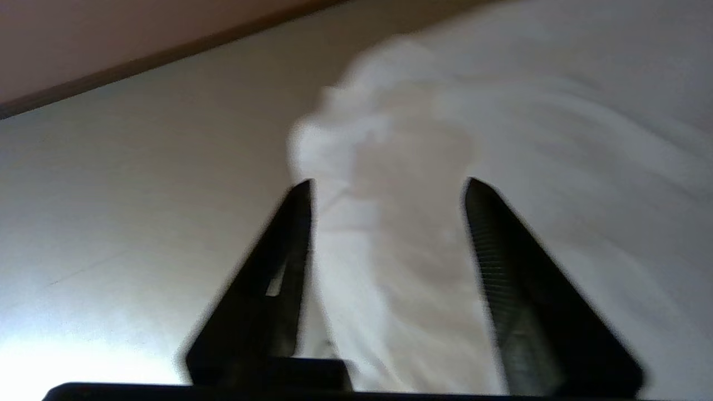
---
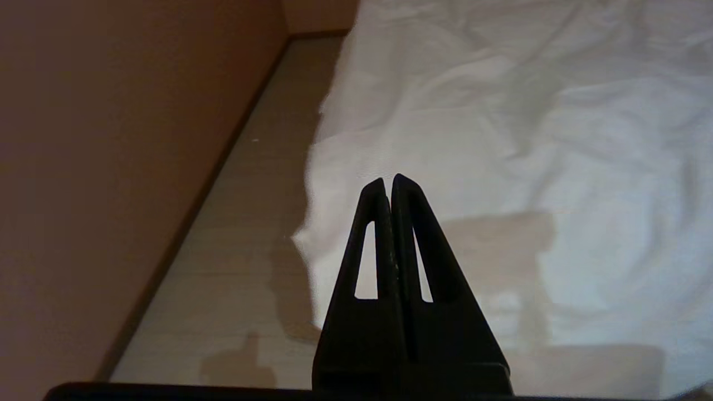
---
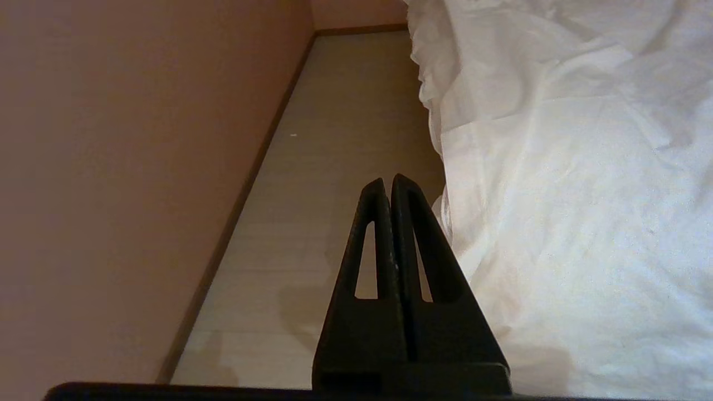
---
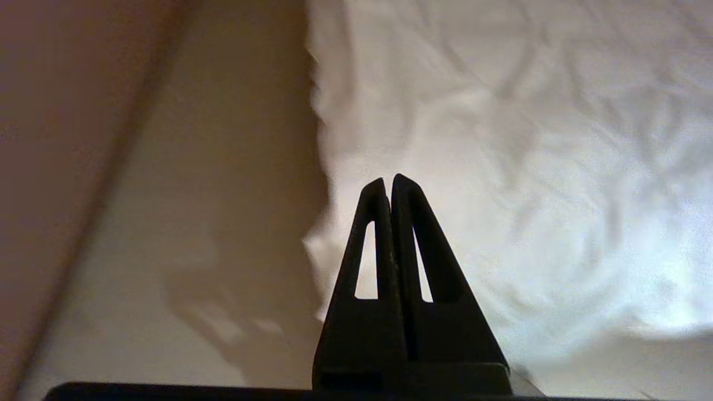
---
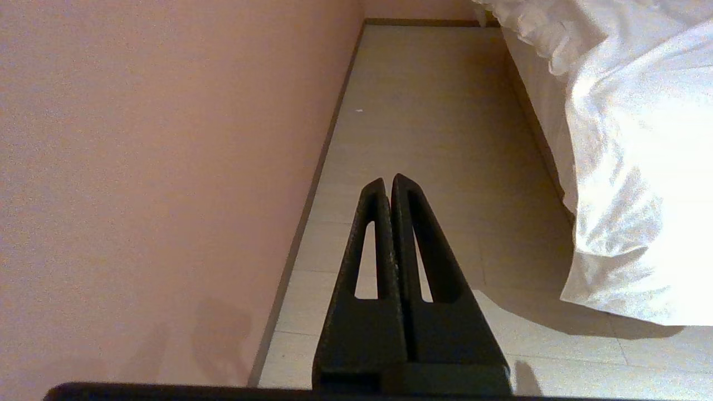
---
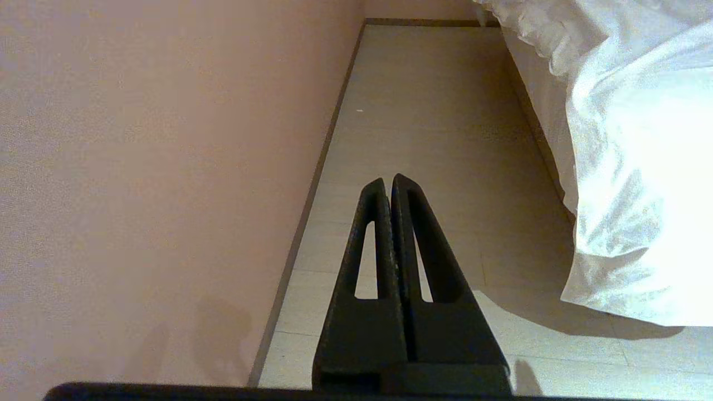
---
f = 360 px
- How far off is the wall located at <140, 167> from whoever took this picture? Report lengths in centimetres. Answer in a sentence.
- The depth is 40.4 cm.
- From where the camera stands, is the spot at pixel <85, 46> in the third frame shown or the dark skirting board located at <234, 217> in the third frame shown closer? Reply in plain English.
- Closer: the spot at pixel <85, 46> in the third frame shown
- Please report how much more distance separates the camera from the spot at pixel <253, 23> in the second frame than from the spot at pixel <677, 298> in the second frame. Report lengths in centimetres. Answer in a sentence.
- My estimate is 136.9 cm.
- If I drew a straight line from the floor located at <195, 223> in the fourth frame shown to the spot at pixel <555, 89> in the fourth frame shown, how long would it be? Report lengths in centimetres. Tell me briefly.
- About 97.9 cm apart.
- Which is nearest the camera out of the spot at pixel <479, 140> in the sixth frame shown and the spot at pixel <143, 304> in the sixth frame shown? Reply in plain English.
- The spot at pixel <143, 304> in the sixth frame shown, I think.
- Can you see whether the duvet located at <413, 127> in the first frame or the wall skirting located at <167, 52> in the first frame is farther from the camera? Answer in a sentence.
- That's the wall skirting.
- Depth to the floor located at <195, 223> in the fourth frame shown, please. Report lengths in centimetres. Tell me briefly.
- 107.0 cm from the camera.
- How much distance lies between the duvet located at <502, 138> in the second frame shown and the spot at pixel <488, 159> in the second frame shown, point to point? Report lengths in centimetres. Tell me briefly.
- 3.5 cm
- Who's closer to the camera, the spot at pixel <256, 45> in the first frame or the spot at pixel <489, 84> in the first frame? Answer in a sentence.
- That would be the spot at pixel <489, 84> in the first frame.
